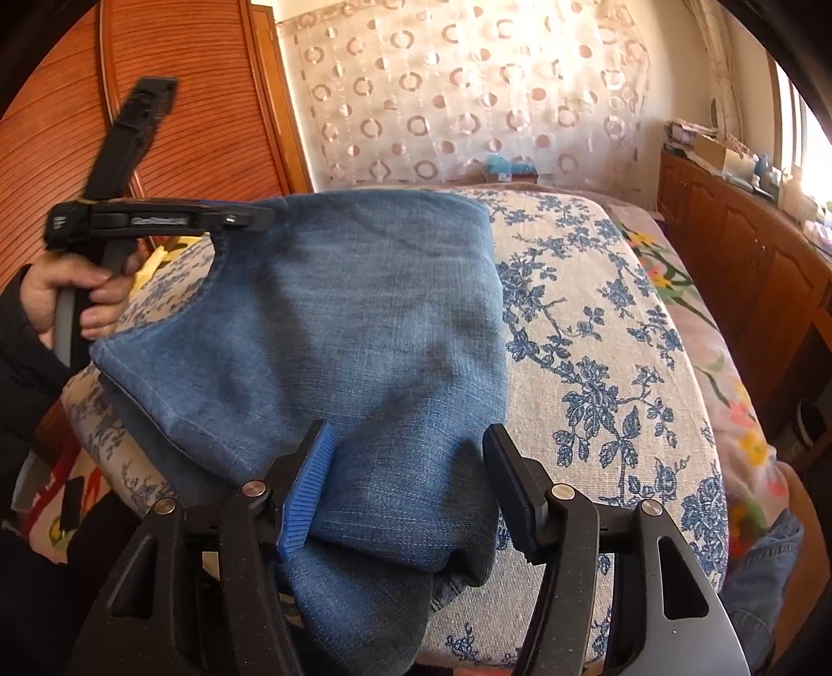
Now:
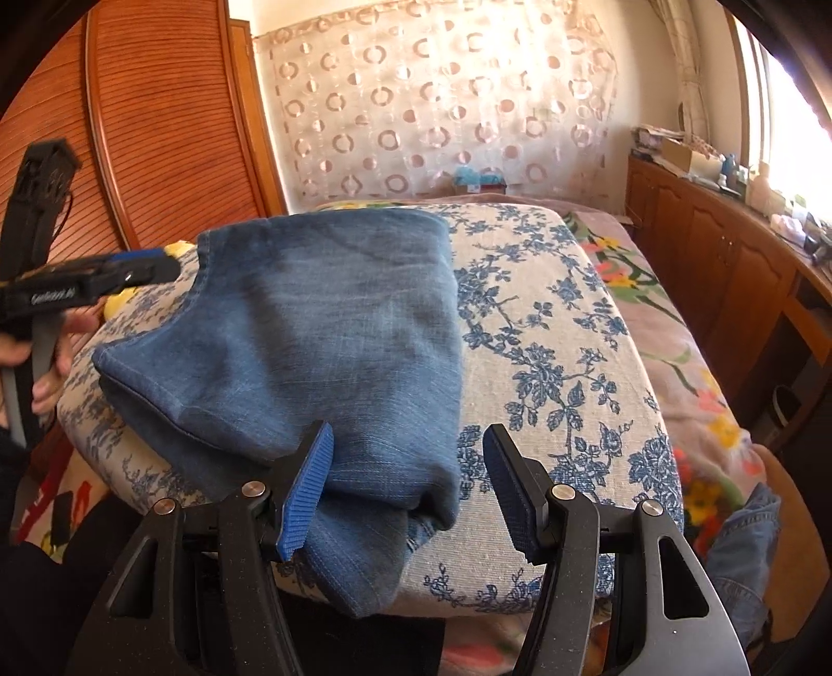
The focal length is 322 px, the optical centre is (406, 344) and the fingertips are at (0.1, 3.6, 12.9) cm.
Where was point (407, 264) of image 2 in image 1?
[445, 257]
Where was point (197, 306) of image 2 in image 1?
[209, 295]
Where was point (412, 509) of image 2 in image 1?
[438, 571]
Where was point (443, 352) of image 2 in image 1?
[486, 371]
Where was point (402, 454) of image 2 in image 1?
[431, 509]
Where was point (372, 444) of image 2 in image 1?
[394, 498]
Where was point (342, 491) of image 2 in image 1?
[353, 548]
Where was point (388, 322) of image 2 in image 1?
[421, 331]
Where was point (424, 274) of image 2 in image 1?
[465, 272]
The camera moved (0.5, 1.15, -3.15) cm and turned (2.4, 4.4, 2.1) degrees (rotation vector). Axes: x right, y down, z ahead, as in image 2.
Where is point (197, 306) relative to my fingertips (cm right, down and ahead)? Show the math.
In image 1: (209, 295)
Lens distortion: too large to triangulate
Estimated depth ≈ 25.0 cm
Right of the camera ≈ -19.3 cm
Down from the camera ≈ -3.6 cm
From the fingertips = (right, down, depth) − fingertips = (-19.3, -3.6, 25.0) − (0.1, 3.6, 12.9) = (-19.4, -7.2, 12.1) cm
Between the fingers? no
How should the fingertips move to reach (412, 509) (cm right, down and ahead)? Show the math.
In image 1: (438, 571)
Lens distortion: too large to triangulate
Estimated depth ≈ 11.2 cm
Right of the camera ≈ 0.2 cm
Down from the camera ≈ 6.3 cm
From the fingertips = (right, down, depth) − fingertips = (0.2, 6.3, 11.2) − (0.1, 3.6, 12.9) = (0.1, 2.7, -1.7) cm
Between the fingers? no
